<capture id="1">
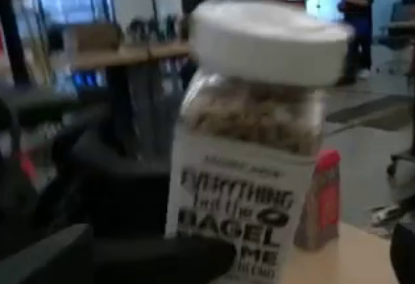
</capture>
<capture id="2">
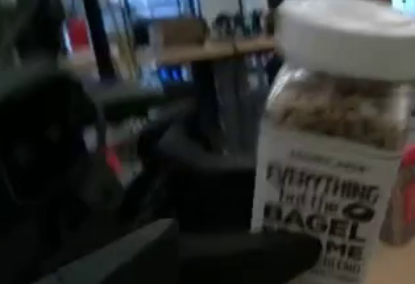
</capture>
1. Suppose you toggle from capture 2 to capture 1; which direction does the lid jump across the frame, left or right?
left
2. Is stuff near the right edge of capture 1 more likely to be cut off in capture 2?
yes
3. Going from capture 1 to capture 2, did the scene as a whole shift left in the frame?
no
